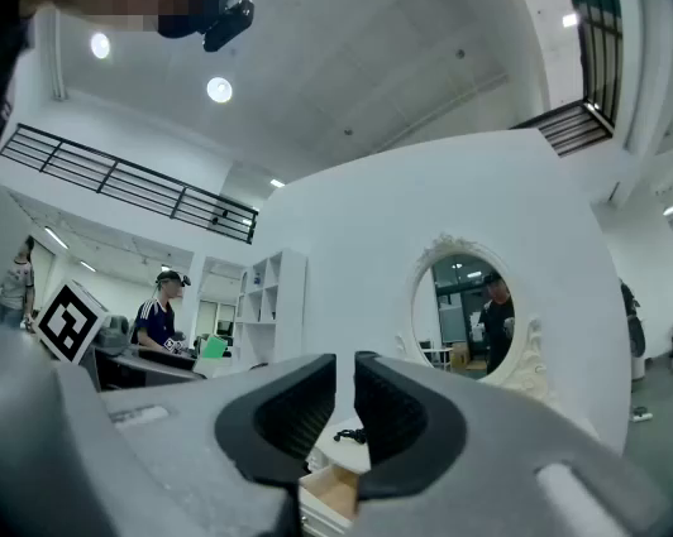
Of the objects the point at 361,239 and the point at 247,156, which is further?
the point at 247,156

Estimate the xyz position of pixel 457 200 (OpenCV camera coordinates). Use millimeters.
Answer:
(623, -347, 842)

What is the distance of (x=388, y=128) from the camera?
410.4 centimetres

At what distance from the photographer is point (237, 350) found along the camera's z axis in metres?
1.93

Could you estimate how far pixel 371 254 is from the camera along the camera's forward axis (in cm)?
121.3

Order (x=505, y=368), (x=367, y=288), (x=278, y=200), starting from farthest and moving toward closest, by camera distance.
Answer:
(x=278, y=200) > (x=367, y=288) > (x=505, y=368)

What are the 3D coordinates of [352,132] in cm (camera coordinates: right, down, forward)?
(38.2, -353.4, 424.2)

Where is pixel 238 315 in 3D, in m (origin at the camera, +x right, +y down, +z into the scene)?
(-1.134, 0.550, 2.077)

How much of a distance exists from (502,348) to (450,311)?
27.6cm

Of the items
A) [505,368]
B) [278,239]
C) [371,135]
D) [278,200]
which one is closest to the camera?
[505,368]

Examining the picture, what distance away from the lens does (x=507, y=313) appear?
600 mm

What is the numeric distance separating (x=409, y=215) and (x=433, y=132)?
4.67 m

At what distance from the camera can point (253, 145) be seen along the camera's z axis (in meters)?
4.30

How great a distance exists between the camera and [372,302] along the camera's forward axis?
1.11 meters

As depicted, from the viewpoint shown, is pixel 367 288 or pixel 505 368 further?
pixel 367 288

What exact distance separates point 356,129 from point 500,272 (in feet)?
16.60

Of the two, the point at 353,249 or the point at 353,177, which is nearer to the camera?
the point at 353,249

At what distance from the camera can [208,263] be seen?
3373 millimetres

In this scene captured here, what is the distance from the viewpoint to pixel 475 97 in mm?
2992

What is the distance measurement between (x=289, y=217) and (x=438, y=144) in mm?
1930

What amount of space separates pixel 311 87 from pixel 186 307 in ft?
16.55

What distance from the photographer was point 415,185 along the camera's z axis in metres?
1.07

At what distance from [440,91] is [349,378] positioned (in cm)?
571.2
